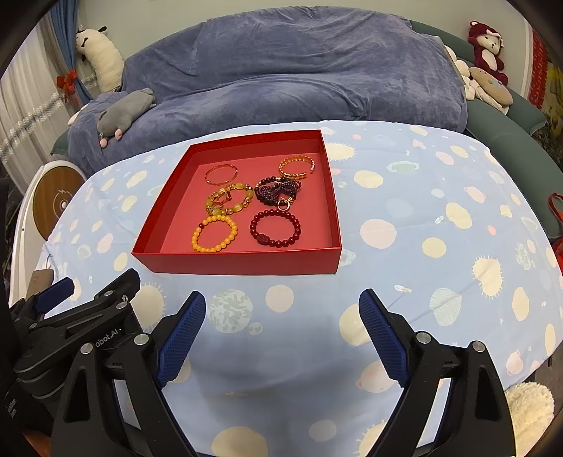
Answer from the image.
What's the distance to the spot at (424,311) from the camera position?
185 millimetres
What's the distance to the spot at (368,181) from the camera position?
312 millimetres
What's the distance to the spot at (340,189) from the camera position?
308 millimetres
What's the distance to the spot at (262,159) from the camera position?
374 millimetres
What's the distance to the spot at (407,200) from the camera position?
280 millimetres
